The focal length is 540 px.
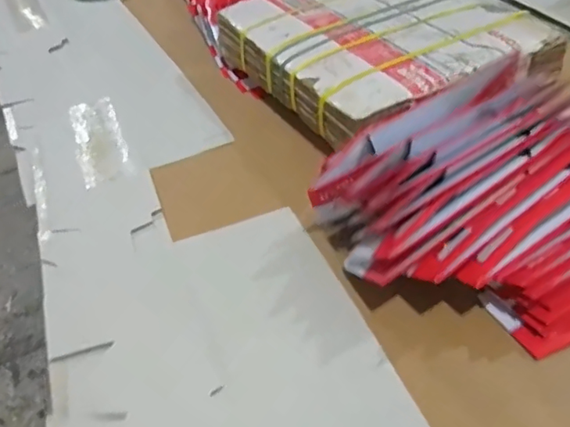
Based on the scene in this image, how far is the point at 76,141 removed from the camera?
40.04 inches

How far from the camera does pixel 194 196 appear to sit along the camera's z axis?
0.96 meters

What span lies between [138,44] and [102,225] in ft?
1.99

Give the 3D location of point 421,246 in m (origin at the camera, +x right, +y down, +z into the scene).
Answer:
(0.157, 0.039, 0.632)

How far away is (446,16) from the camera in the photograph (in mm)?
1036

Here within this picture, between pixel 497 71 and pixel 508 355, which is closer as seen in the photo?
pixel 508 355

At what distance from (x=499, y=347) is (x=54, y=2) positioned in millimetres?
1500

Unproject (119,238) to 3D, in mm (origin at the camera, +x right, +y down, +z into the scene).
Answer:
(-249, 37, 804)

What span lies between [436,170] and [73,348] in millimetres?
496

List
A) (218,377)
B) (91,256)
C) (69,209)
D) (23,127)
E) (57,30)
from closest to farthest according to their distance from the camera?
(218,377), (91,256), (69,209), (23,127), (57,30)

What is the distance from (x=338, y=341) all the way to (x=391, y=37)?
59.5 cm

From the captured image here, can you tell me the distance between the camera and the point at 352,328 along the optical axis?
0.66 m

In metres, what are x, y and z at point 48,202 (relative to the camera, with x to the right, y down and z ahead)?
(-0.400, -0.018, 0.906)

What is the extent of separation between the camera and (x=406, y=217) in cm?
64.7

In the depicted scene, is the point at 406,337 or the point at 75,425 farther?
the point at 406,337

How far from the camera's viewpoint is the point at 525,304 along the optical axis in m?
0.63

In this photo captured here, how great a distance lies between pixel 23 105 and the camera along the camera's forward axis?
112.8 centimetres

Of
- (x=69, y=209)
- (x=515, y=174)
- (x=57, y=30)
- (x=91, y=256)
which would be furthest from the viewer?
(x=57, y=30)

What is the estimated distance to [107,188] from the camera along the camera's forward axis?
906 mm

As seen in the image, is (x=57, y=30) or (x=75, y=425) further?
(x=57, y=30)

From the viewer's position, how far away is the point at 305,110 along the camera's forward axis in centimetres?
93.7

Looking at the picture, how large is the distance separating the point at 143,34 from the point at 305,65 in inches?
20.72

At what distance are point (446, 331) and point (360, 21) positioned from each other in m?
0.63
